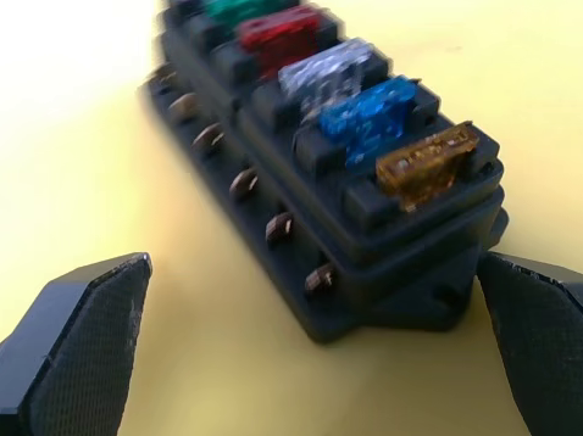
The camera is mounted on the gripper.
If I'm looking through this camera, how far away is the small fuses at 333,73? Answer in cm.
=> 10.3
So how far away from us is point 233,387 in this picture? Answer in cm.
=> 9.6
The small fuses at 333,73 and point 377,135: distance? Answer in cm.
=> 1.7
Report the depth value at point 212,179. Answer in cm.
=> 12.2
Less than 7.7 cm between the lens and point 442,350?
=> No.
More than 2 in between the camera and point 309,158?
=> Yes.
